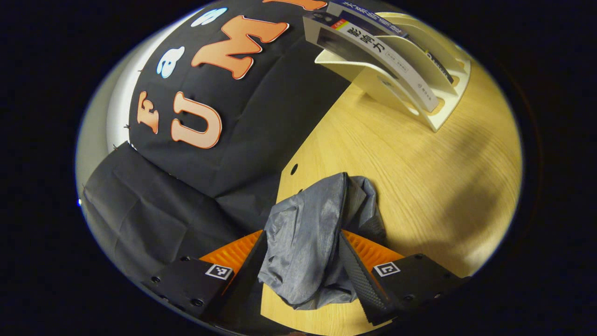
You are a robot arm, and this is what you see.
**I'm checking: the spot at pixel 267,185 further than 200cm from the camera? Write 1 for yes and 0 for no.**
0

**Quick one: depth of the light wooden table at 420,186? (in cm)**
Roughly 15.1cm.

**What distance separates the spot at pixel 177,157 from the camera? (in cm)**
Around 73.6cm.

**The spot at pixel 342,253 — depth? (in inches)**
Roughly 4.6in.

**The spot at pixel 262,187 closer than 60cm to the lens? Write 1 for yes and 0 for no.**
0

